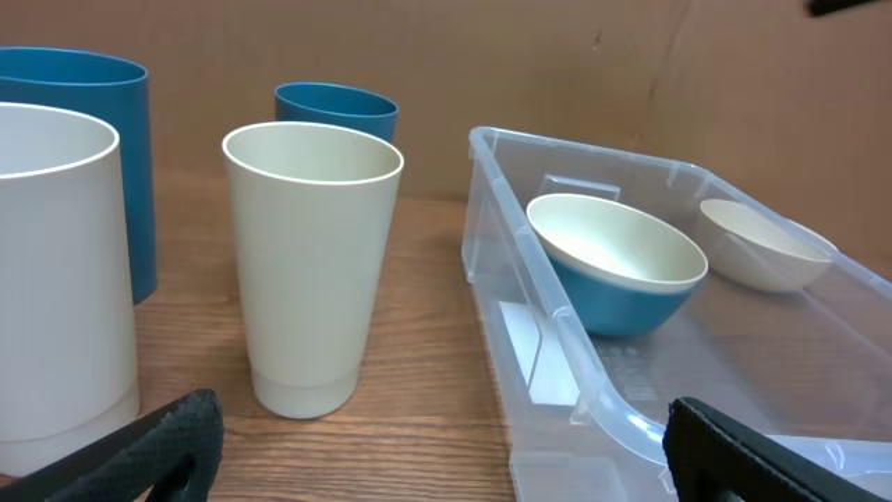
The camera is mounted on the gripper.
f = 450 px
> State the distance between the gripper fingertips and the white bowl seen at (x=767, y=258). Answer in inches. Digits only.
16.4
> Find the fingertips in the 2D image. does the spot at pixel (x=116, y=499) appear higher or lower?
lower
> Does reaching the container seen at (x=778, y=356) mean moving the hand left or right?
right
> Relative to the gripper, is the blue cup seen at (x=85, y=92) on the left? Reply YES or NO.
YES
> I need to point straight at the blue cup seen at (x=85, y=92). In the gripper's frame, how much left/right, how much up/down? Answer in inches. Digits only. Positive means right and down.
-8.1, -1.6
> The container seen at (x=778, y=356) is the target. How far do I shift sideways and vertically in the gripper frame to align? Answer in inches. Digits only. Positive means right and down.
10.9, 6.7
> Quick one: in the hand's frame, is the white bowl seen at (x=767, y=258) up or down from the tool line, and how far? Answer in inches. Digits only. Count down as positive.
4.2
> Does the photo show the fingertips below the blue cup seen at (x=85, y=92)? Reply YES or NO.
YES
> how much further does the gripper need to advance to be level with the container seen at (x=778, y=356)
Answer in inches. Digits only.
9.0
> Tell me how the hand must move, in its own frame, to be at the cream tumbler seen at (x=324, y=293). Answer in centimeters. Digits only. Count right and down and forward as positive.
-6.3, 4.9, 12.8
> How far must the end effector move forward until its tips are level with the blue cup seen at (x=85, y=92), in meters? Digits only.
0.199
